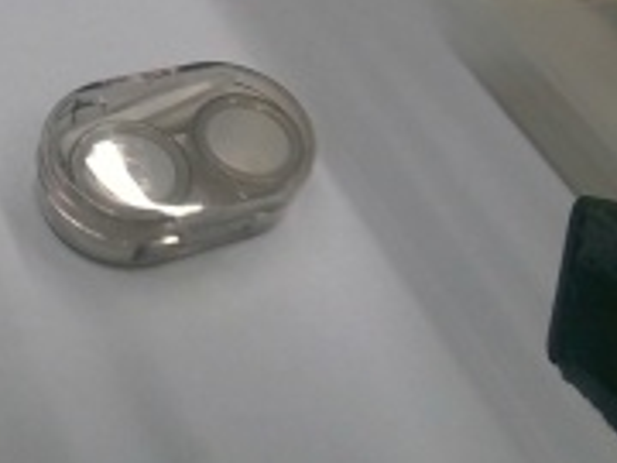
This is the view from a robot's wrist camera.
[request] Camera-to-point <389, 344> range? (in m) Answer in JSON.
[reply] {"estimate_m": 0.172}
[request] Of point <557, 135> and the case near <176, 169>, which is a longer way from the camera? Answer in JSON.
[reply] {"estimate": "point <557, 135>"}
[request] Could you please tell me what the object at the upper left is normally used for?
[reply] It looks like it is normally used for storing a pair of contact lenses.
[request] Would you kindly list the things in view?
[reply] A clear contact lens case, a pale surface and a dark gripper finger
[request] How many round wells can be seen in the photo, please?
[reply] Two round wells
